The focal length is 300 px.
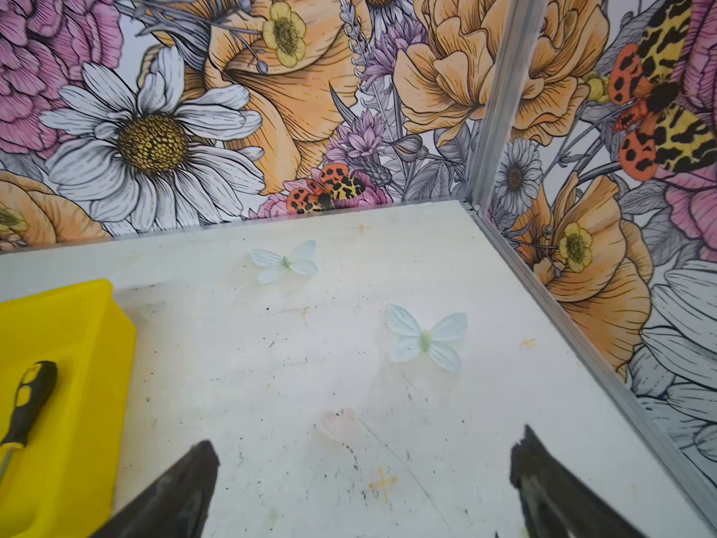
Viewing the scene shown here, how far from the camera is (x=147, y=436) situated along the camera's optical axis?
288 millimetres

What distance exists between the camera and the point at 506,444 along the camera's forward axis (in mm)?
274

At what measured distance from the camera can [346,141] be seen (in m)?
0.53

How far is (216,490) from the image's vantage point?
0.26 metres

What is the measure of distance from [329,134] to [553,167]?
1.150 ft

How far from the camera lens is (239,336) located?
1.213 ft

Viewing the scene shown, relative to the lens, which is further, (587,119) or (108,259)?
(108,259)

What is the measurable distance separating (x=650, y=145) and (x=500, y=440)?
0.32 meters

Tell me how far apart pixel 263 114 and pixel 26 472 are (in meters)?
0.47

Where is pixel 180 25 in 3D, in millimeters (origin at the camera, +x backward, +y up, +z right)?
(-401, 290, -226)

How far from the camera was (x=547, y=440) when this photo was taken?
0.904 feet

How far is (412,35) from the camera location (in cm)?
44.8

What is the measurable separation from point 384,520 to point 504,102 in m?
0.57

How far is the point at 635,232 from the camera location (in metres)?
0.33

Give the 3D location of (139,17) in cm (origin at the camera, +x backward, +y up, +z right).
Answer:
(-39.1, 29.0, -27.0)

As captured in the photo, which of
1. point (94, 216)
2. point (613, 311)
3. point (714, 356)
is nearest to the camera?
point (714, 356)

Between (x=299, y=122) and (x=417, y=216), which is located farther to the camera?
(x=417, y=216)
